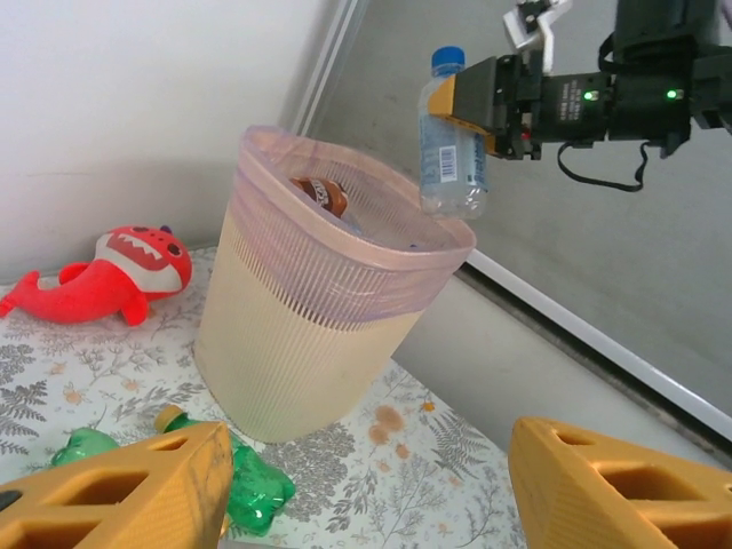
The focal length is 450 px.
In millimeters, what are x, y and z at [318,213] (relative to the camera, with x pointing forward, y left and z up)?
(382, 36, 52)

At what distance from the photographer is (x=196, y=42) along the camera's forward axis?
635 millimetres

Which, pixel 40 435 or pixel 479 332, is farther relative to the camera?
pixel 479 332

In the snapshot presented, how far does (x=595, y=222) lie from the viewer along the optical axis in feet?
2.23

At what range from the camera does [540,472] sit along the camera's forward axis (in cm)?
7.8

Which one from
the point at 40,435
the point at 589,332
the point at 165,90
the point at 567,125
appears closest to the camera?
the point at 567,125

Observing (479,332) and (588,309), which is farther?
(479,332)

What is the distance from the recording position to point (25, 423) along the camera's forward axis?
0.44 metres

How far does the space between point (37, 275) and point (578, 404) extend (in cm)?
83.1

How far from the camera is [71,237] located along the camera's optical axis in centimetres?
66.5

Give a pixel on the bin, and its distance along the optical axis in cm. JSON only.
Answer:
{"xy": [297, 332], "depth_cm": 43.9}

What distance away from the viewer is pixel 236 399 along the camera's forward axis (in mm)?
521

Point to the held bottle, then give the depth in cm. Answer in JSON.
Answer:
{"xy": [452, 144], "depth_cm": 40.1}

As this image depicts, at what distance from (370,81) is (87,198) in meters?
0.51

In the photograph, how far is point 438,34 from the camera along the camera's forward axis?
74.5 centimetres

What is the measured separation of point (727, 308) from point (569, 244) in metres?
0.22

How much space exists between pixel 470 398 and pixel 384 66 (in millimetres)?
641

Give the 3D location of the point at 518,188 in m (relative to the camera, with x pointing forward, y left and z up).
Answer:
(0.729, -0.256, 0.141)

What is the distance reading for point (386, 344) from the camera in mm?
484
